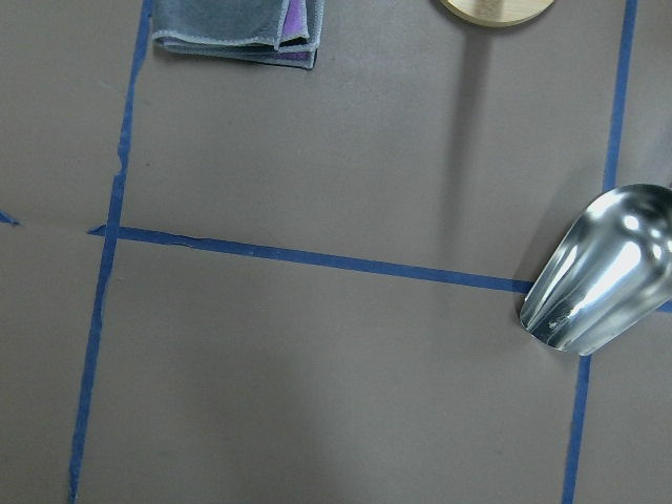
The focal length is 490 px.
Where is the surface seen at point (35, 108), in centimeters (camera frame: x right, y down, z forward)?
(-24.6, -11.5, 39.3)

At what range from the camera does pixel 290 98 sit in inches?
15.78

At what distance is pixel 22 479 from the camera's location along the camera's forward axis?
387 millimetres

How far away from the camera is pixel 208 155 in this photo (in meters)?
0.398

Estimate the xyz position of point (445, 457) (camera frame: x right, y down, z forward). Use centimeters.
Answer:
(8.9, 17.1, 40.0)

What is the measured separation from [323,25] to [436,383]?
311mm

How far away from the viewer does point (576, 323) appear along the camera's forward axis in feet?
1.275

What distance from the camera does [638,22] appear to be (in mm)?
412

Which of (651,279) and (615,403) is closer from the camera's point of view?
(651,279)

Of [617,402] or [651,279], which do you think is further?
[617,402]

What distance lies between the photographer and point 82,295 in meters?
0.392

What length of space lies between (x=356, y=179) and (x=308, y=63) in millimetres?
103

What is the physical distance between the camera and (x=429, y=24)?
40.6 cm

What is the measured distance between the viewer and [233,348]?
0.396 m

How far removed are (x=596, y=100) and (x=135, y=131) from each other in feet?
1.262

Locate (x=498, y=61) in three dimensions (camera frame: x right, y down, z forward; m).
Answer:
(0.135, -0.159, 0.407)

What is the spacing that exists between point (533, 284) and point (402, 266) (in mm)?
111

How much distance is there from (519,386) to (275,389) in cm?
20.1

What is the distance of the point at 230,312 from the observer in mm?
396

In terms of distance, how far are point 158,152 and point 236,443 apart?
0.245 meters
